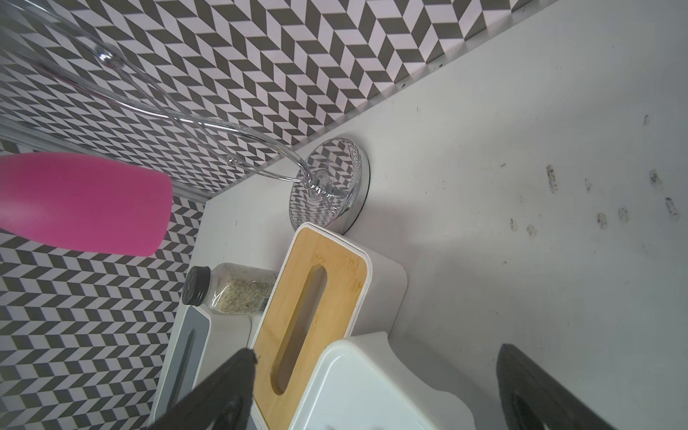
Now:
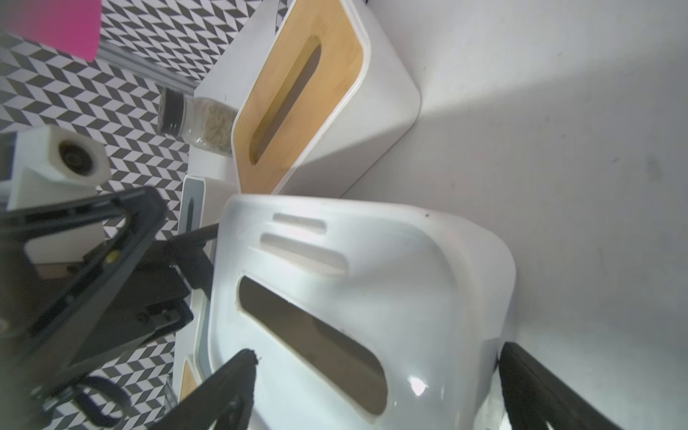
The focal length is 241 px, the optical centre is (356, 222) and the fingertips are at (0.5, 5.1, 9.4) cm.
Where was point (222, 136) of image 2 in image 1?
[235, 305]
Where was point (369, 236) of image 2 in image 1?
out of view
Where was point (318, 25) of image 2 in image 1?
[321, 257]
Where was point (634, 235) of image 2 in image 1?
out of view
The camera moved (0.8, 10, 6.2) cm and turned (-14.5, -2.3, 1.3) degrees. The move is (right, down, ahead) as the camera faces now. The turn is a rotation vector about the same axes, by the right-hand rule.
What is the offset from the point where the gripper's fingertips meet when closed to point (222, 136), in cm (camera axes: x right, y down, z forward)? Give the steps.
Same point in image 1: (235, 305)
Lens distortion: small, but non-square pixels can throw off triangulation
Estimated depth ≈ 26.3 cm
Right of the camera ≈ -14.8 cm
Down from the camera ≈ -8.8 cm
Offset = (right, down, depth) - fingertips = (-14.8, -8.8, 26.3) - (0.5, 5.1, 9.4) = (-15.3, -13.9, 16.9) cm
Between the fingers? no
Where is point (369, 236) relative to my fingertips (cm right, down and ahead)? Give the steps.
Same point in image 1: out of view, so can't triangulate
Estimated depth ≈ 10.0 cm
Right of the camera = (x - centre x) * depth / focal length = (369 - 356) * 10.0 / 241 = 0.5 cm
Down from the camera = (y - centre y) * depth / focal length = (236 - 222) * 10.0 / 241 = 0.6 cm
Offset = (right, down, depth) - fingertips = (0.5, 0.6, 10.0) - (0.5, 5.1, 9.4) = (0.0, -4.5, 0.6) cm
Between the fingers? no
